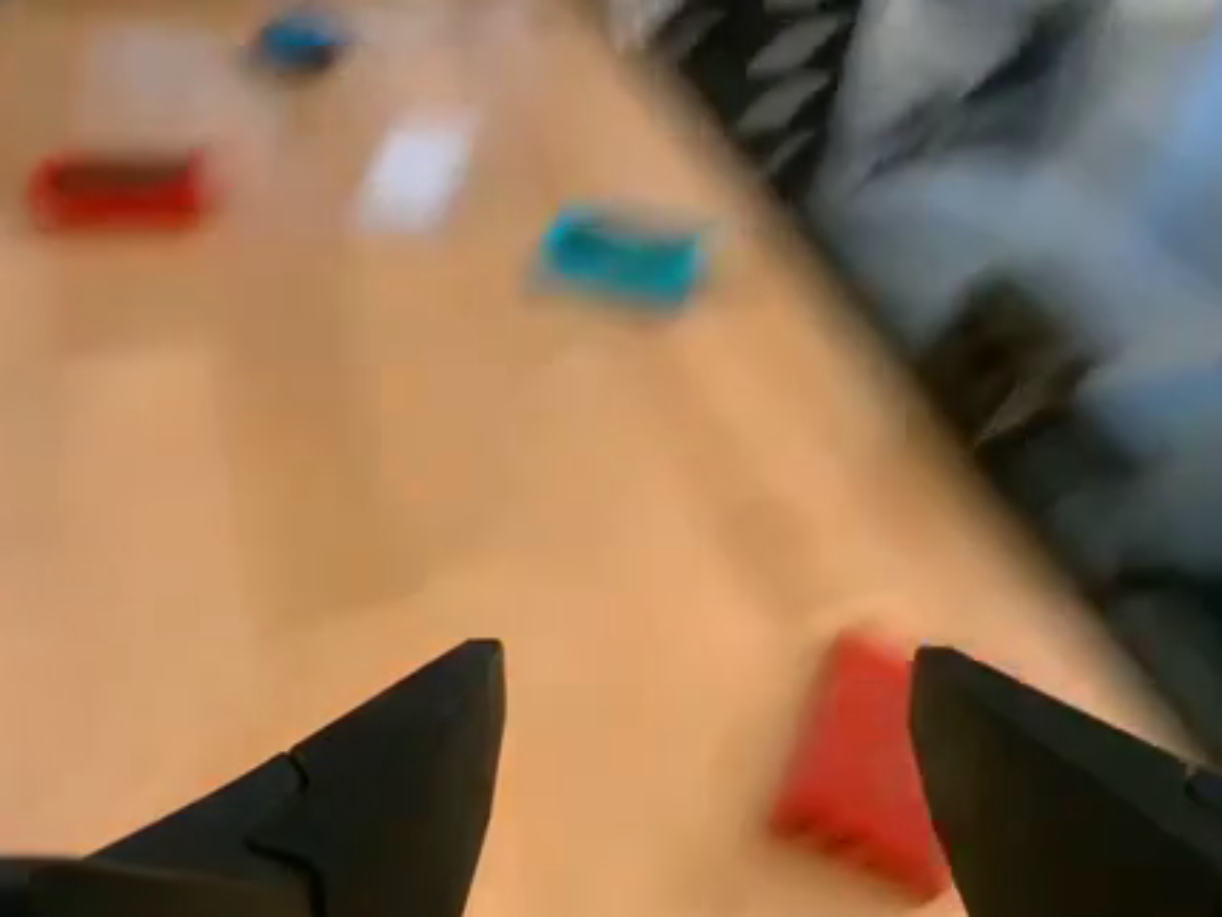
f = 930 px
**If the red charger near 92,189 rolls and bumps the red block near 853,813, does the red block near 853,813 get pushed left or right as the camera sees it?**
Right.

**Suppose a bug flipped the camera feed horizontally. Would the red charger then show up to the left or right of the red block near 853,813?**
Right.

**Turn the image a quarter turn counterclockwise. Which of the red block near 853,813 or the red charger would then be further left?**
The red charger.

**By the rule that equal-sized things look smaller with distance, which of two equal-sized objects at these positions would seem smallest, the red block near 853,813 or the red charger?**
The red charger.

